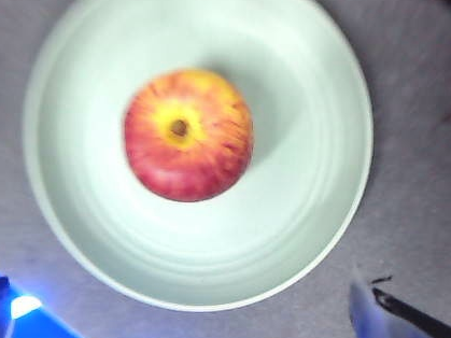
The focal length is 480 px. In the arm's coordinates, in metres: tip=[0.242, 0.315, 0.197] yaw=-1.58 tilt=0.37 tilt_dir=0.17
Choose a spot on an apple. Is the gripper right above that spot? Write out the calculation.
Apple: pixel (188, 118)
Where the gripper would land: (202, 236)
Offset right in the image ~ -0.006 m
Offset up in the image ~ 0.063 m
Image right, in the arm's axes = (cos(yaw), sin(yaw)) = (cos(-1.58), sin(-1.58)) = (-0.009, -1.000)
Image up, in the arm's axes = (-sin(yaw), cos(yaw)) = (1.000, -0.009)
Move = offset right * image right + offset up * image up = -0.006 * (-0.009, -1.000) + 0.063 * (1.000, -0.009) = (0.063, 0.005) m
Target = tip + move = (0.242, 0.315) + (0.063, 0.005) = (0.305, 0.320) m
Distance to move = sqrt(0.063**2 + 0.005**2) = 0.063 m
Lined up (within 0.02 m)? 0.063 >= 0.02, so no
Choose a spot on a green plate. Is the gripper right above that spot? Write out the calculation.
Green plate: pixel (224, 15)
Where the gripper would land: (202, 236)
Offset right in the image ~ 0.011 m
Offset up in the image ~ 0.132 m
Image right, in the arm's axes = (cos(yaw), sin(yaw)) = (cos(-1.58), sin(-1.58)) = (-0.009, -1.000)
Image up, in the arm's axes = (-sin(yaw), cos(yaw)) = (1.000, -0.009)
Move = offset right * image right + offset up * image up = 0.011 * (-0.009, -1.000) + 0.132 * (1.000, -0.009) = (0.132, -0.012) m
Target = tip + move = (0.242, 0.315) + (0.132, -0.012) = (0.374, 0.303) m
Distance to move = sqrt(0.132**2 + (-0.012)**2) = 0.133 m
Lined up (within 0.02 m)? 0.133 >= 0.02, so no
